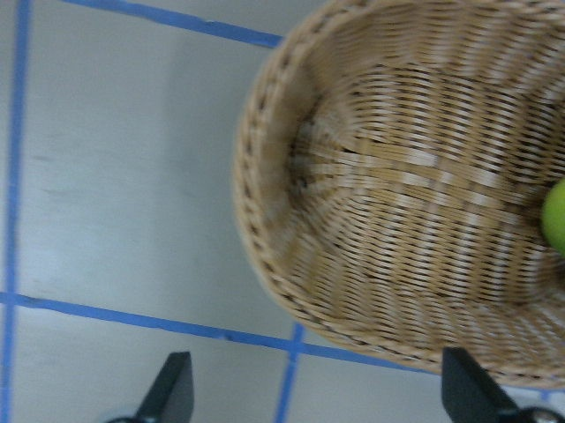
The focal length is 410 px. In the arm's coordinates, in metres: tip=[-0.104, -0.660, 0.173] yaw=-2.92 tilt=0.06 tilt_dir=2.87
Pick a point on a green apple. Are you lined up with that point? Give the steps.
Green apple: at (548, 211)
Spot straight below the gripper: (293, 277)
Error right in the image ~ 0.199 m
Error up in the image ~ 0.031 m
Image right, in the arm's axes = (cos(yaw), sin(yaw)) = (cos(-2.92), sin(-2.92)) = (-0.976, -0.220)
Image up, in the arm's axes = (-sin(yaw), cos(yaw)) = (0.220, -0.976)
Move = error right * image right + error up * image up = 0.199 * (-0.976, -0.220) + 0.031 * (0.220, -0.976) = (-0.187, -0.074) m
New position = tip + move = (-0.104, -0.660) + (-0.187, -0.074) = (-0.291, -0.734) m
Length of the move = sqrt((-0.187)**2 + (-0.074)**2) = 0.201 m
Lined up (within 0.02 m)? 0.201 >= 0.02, so no
